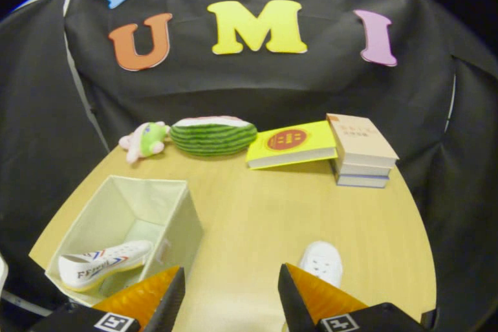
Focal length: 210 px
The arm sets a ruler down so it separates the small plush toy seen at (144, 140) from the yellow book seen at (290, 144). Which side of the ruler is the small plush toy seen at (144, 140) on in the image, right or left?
left
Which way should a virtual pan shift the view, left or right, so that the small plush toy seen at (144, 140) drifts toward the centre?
left
